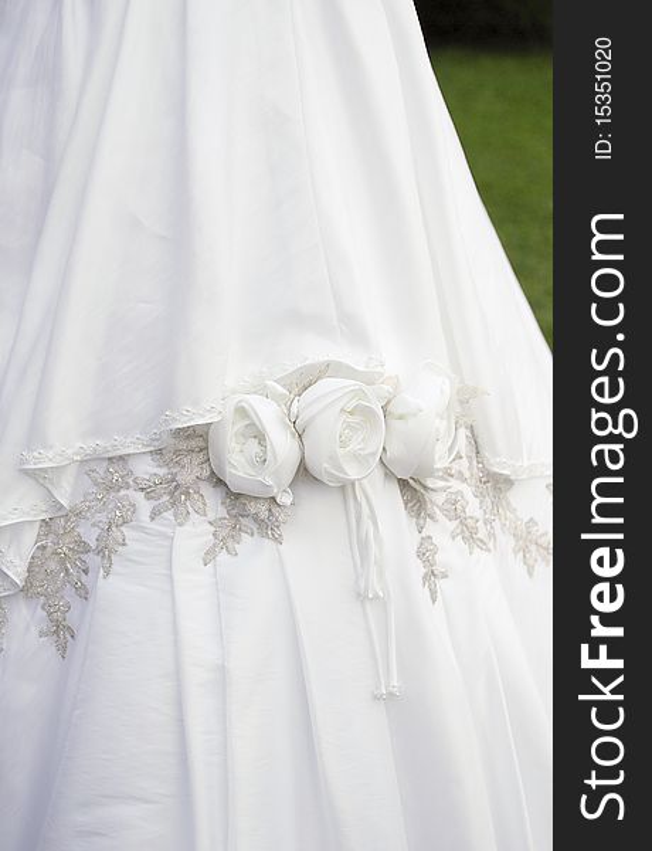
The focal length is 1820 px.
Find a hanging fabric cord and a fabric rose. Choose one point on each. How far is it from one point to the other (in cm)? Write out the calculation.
Hanging fabric cord: pixel (373, 582), depth ≈ 149.5 cm
Fabric rose: pixel (423, 424), depth ≈ 152.0 cm
Offset in the image plane ≈ 13.6 cm
Depth offset = 152.0 - 149.5 = 2.5 cm
Distance = sqrt(offset in the image plane^2 + depth offset^2) = sqrt(13.6^2 + 2.5^2) = 13.8 cm
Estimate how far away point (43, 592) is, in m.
1.504
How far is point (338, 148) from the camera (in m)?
1.623
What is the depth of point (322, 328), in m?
1.530
